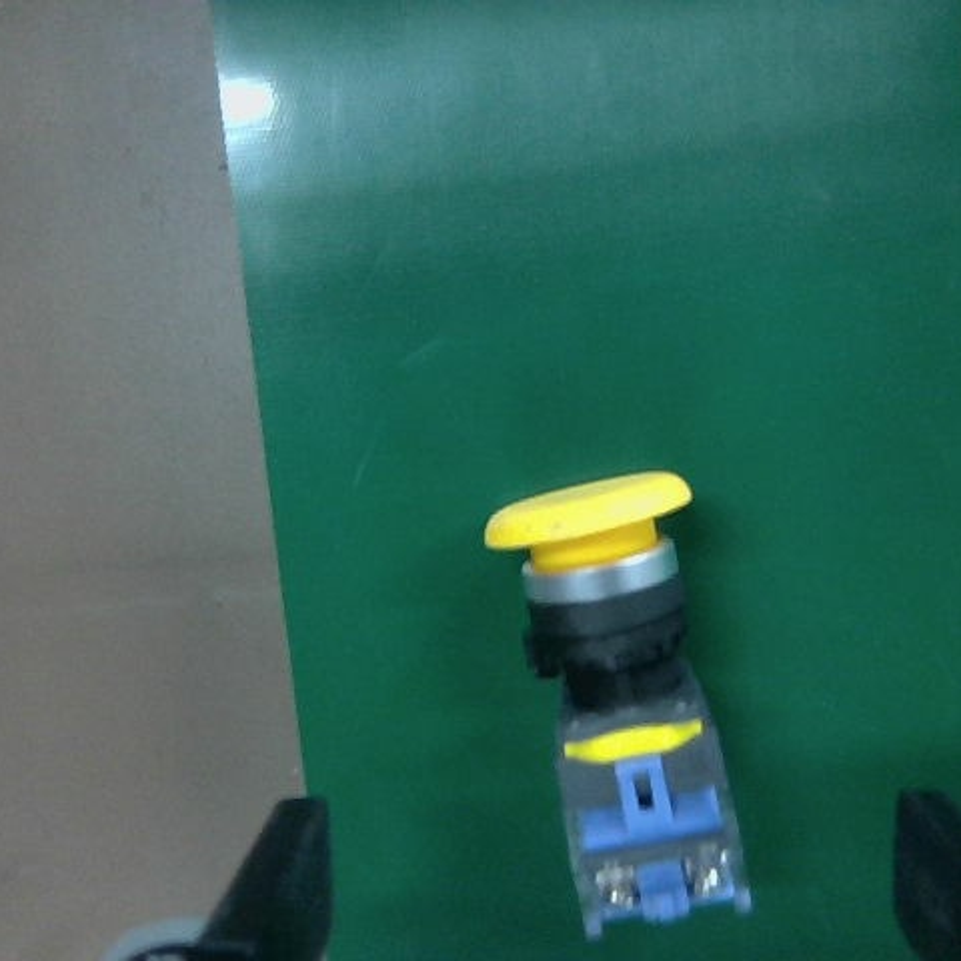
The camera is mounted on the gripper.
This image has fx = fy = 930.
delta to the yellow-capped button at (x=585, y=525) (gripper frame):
0.4 centimetres left; 5.0 centimetres up; 0.8 centimetres forward.
